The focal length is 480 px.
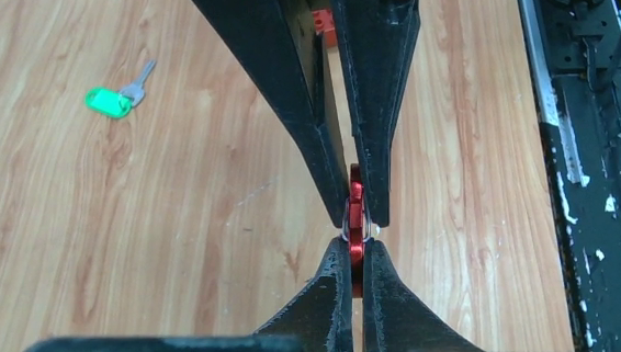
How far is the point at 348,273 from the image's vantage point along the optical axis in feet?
0.378

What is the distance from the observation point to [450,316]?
0.331 metres

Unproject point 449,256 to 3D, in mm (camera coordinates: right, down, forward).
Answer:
(106, 61, 350)

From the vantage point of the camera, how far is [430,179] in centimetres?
38.0

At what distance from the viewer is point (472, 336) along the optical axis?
12.71 inches

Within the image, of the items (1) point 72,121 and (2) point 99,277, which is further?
(1) point 72,121

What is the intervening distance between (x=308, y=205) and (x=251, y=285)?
7.6cm

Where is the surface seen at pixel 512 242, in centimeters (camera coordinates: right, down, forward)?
(15.5, 5.1, 34.7)

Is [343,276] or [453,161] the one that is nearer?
[343,276]

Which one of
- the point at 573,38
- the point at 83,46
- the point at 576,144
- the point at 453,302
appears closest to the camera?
the point at 453,302

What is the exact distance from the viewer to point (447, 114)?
0.404 metres

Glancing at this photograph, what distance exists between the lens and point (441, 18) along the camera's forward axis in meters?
0.452

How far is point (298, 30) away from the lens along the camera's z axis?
4.87 inches

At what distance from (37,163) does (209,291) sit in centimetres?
19.9

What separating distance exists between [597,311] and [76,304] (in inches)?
15.26

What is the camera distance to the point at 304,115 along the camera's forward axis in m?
0.134

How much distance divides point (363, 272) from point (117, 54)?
0.436 m

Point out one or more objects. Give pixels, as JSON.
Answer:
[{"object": "keyring", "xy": [353, 214]}]
